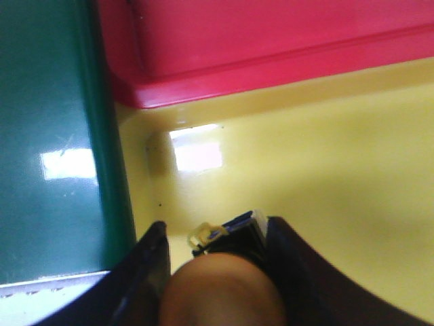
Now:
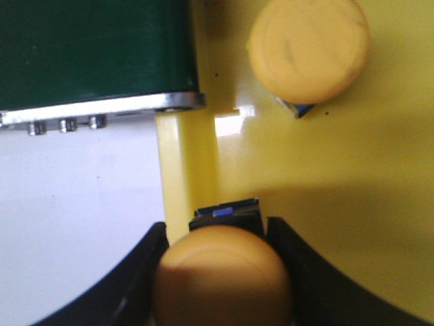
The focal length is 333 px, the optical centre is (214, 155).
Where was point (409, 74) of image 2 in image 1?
[315, 200]
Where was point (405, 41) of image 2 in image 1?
[310, 174]
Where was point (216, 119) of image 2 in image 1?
hidden
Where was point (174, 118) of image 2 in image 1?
hidden
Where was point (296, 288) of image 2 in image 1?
on the gripper
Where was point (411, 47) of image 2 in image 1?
[314, 179]
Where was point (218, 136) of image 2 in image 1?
hidden
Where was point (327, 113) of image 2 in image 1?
hidden
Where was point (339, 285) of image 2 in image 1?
on the gripper
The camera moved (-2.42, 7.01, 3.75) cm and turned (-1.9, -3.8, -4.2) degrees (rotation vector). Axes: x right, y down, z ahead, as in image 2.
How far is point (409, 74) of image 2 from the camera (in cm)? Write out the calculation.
Same point in image 1: (315, 200)
Lens distortion: small
Corrected for the turn = (315, 200) rotated by (1.9, 3.8, 4.2) degrees = (336, 198)
Parallax in y = 198 - 74 = 124 px
Pixels from centre = 198 - 155 = 43 px
Depth = (focal length * move down - pixels from centre * move ahead) / parallax = (333 * 7.01 - 43 * 3.75) / 124 = (2334.33 - 161.25) / 124 = 2173.08 / 124 = 17.5 cm
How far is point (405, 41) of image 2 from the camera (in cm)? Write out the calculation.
Same point in image 1: (310, 174)
Lens distortion: small
Corrected for the turn = (310, 174) rotated by (1.9, 3.8, 4.2) degrees = (333, 171)
Parallax in y = 171 - 41 = 130 px
Pixels from centre = 171 - 155 = 16 px
Depth = (focal length * move down - pixels from centre * move ahead) / parallax = (333 * 7.01 - 16 * 3.75) / 130 = (2334.33 - 60) / 130 = 2274.33 / 130 = 17.5 cm
